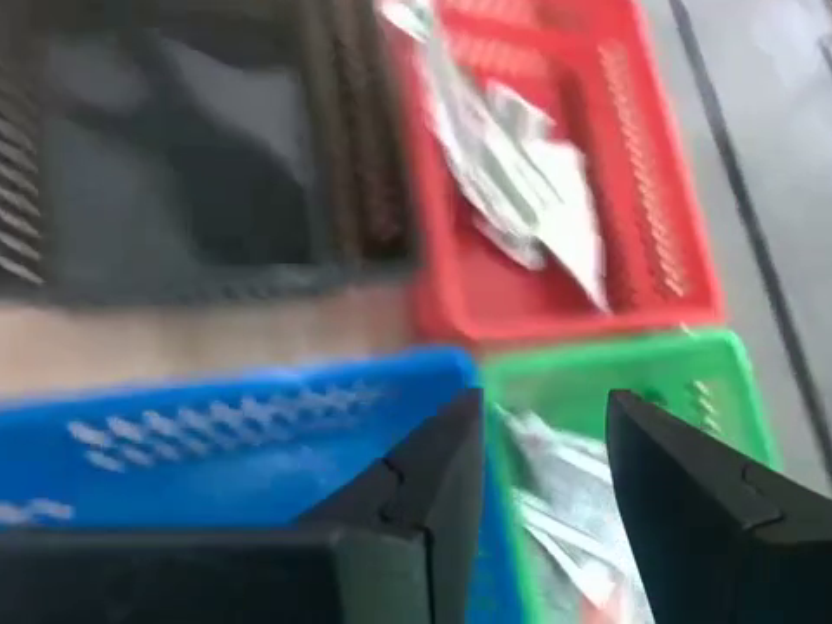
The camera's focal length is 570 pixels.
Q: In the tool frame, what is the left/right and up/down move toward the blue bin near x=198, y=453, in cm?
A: left: 9.6cm; down: 3.9cm
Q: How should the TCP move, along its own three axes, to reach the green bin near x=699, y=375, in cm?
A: right: 7.0cm; down: 4.5cm; forward: 10.2cm
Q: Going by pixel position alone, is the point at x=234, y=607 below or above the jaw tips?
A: below
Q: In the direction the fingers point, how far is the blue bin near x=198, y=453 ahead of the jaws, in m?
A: 0.041m
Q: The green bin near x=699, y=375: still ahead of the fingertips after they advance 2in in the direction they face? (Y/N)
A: Y
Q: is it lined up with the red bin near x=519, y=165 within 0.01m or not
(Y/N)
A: N
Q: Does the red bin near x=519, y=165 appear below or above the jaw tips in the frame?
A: above
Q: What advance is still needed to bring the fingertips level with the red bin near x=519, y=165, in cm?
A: 15.0cm
